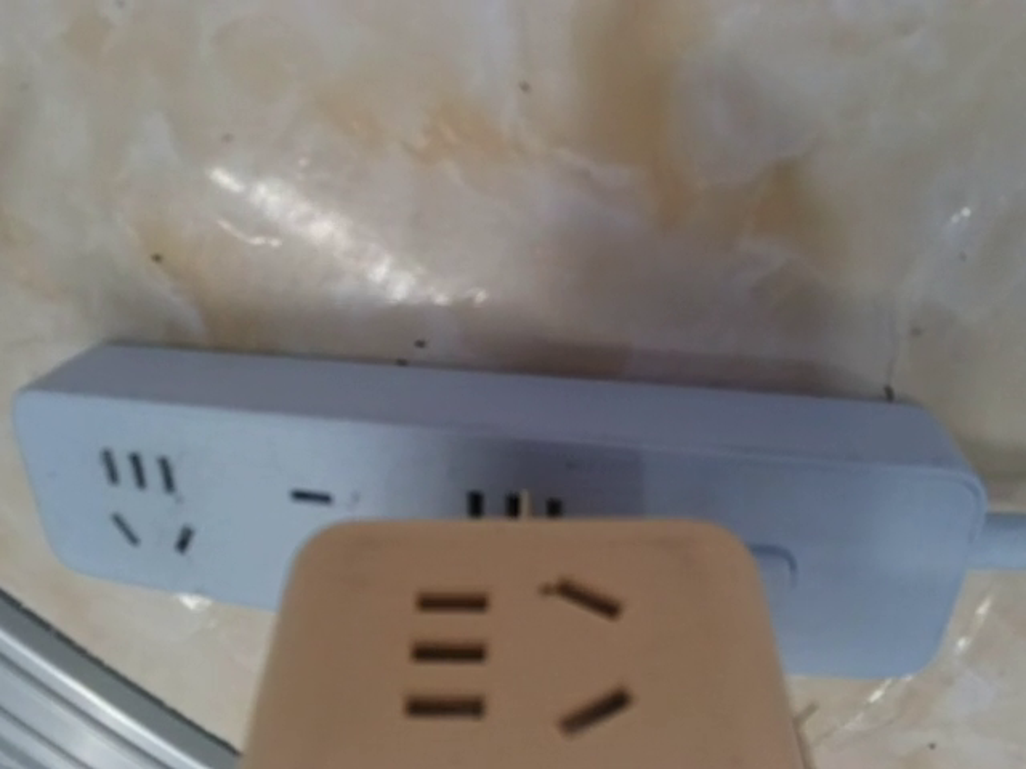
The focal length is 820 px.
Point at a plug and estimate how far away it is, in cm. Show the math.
Location: (443, 644)
Opposite edges: (273, 644), (773, 644)
Size in pixels = 773 - 273 = 500 px
Real size ≈ 5.3 cm
Depth = focal length × real size / size in pixels = 820 × 5.3 / 500 = 8.7 cm
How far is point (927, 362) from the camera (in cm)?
13.3
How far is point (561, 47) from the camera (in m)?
0.123
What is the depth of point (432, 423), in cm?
12.8
